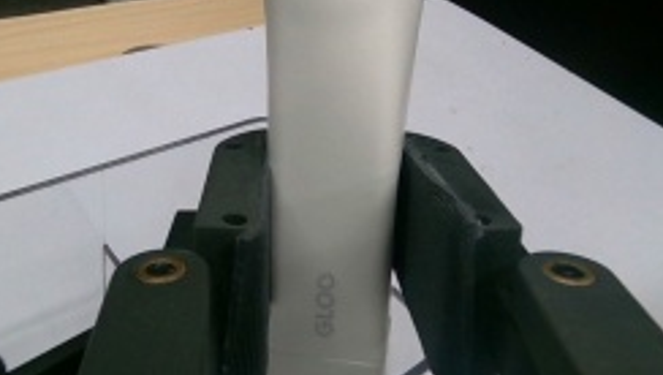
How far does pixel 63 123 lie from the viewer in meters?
0.265

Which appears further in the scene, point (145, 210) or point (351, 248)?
point (145, 210)

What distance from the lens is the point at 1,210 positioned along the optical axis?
0.100 m

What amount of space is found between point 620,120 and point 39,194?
1.242 feet

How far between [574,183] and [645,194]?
0.043m

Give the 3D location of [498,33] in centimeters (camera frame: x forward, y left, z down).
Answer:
(45.2, -12.5, -11.6)

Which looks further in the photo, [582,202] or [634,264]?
[582,202]

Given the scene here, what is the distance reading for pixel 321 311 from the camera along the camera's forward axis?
10.0 cm

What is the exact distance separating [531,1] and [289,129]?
2.297 feet

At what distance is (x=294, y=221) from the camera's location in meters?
0.098

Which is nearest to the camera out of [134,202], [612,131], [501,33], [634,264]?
[134,202]

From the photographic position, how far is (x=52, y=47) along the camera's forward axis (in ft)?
1.127

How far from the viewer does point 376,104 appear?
0.093m

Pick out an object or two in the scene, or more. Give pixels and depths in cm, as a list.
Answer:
- white glue stick (343, 126): 9.3 cm

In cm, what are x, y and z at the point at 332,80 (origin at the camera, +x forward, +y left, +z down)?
(9.1, 0.0, -1.7)

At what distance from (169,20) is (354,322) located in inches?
13.68

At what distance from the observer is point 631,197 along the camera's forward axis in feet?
1.085

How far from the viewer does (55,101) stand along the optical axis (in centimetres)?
27.4
